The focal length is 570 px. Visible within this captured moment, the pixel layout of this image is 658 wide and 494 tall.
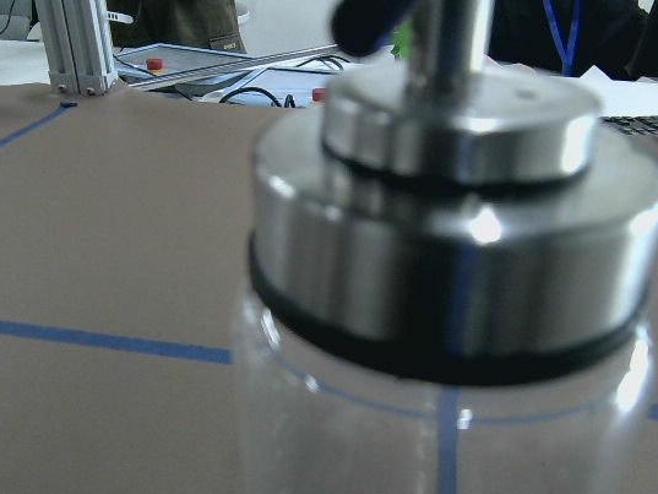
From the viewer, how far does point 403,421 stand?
0.705 ft

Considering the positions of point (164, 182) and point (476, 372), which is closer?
point (476, 372)

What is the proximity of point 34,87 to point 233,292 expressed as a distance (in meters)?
0.478

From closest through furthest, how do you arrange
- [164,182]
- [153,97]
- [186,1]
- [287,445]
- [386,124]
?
[386,124] < [287,445] < [164,182] < [153,97] < [186,1]

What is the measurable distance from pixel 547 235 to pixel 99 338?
9.44 inches

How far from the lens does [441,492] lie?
0.639ft

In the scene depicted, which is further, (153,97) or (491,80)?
(153,97)

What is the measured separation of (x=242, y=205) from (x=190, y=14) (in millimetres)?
1317

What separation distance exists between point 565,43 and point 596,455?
1.163 m

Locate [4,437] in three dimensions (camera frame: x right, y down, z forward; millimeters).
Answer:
(-134, 79, 234)

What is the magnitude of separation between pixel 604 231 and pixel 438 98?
0.081m

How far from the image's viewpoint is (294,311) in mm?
132

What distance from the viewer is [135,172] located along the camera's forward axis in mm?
469

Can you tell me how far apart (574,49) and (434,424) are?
118.5 cm

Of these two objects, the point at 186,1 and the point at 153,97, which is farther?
the point at 186,1

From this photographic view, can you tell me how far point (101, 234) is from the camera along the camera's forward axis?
0.381 metres

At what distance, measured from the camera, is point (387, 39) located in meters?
0.063

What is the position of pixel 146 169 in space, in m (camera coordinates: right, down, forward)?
(-0.152, -0.064, 0.475)

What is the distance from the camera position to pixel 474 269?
0.369ft

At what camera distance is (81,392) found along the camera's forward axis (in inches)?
10.10

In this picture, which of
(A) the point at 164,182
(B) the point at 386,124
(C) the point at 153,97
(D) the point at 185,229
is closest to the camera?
(B) the point at 386,124

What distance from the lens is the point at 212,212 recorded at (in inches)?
16.18

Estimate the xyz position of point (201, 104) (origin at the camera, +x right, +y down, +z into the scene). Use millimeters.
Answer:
(-141, -158, 633)
